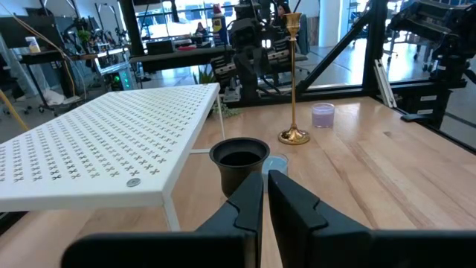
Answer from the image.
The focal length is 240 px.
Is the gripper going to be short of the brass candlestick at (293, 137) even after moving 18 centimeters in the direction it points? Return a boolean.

true

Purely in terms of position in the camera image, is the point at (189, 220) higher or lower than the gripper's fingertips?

In the camera image, the point at (189, 220) appears lower than the gripper's fingertips.

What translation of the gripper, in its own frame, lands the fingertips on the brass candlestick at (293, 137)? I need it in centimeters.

Shift 9.9 centimeters right, 11.6 centimeters down and 37.2 centimeters forward.

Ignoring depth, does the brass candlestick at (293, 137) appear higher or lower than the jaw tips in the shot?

The brass candlestick at (293, 137) is higher in the shot.

